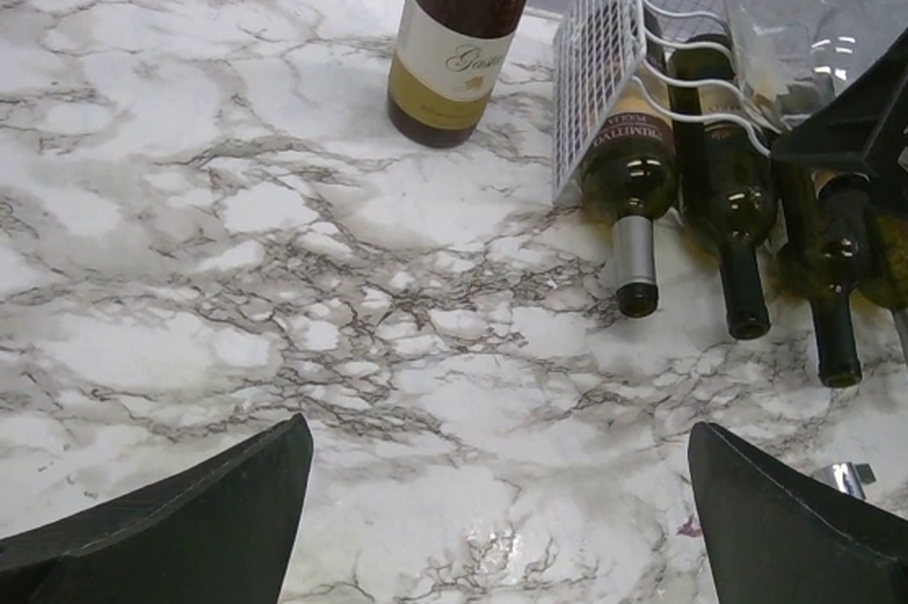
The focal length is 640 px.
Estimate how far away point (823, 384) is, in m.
0.53
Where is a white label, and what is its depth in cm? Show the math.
Position in the image: (459, 66)
Edge pixels: (399, 33), (497, 73)
Size in pixels = sqrt((497 - 399)**2 + (73 - 33)**2) = 106 px
Actual size ~ 7.0 cm
Distance from the camera = focal length * actual size / size in pixels = 640 * 7.0 / 106 = 42.3 cm
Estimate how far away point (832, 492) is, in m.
0.10
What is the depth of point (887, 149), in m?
0.33
